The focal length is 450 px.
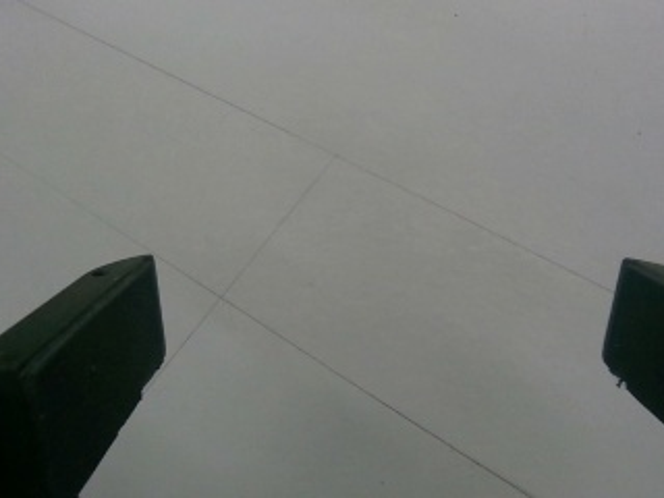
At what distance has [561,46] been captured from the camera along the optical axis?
0.871ft

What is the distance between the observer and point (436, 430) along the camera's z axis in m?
0.173

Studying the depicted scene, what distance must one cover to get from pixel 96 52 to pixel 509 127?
24.8 centimetres

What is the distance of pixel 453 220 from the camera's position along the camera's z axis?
0.702 ft

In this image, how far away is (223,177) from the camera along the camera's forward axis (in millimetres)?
231

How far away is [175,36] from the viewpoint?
0.281 meters

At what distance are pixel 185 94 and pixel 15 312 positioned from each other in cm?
14.1

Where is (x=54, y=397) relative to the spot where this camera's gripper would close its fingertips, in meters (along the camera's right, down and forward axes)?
(-0.048, 0.013, -0.052)

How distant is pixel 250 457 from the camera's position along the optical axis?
172 millimetres

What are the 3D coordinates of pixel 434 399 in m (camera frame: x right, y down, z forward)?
(0.041, 0.060, 0.178)

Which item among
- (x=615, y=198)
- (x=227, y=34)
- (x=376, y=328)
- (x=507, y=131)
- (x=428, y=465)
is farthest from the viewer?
(x=227, y=34)

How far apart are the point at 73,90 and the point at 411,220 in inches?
8.26

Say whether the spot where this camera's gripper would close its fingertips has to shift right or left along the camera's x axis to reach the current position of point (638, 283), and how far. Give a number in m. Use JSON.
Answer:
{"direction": "right", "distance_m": 0.044}

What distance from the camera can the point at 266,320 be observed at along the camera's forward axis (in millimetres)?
196

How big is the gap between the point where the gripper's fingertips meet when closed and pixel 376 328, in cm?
8.5

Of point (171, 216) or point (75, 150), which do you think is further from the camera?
point (75, 150)

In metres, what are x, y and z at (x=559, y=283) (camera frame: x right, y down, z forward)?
(0.101, 0.015, 0.198)

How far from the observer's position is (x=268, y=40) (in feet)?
0.908

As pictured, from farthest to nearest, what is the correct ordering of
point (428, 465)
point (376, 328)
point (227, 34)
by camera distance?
1. point (227, 34)
2. point (376, 328)
3. point (428, 465)

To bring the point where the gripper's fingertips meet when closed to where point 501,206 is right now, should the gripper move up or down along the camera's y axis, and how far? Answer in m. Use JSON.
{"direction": "up", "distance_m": 0.027}

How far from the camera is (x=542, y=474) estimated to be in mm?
165

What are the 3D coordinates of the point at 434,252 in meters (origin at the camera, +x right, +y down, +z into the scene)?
(0.047, 0.001, 0.207)

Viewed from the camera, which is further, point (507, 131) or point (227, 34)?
point (227, 34)

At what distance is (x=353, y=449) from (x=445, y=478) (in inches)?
1.38

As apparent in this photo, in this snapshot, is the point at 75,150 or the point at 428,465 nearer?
the point at 428,465

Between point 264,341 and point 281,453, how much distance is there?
1.75 inches

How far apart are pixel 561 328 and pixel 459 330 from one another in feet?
0.141
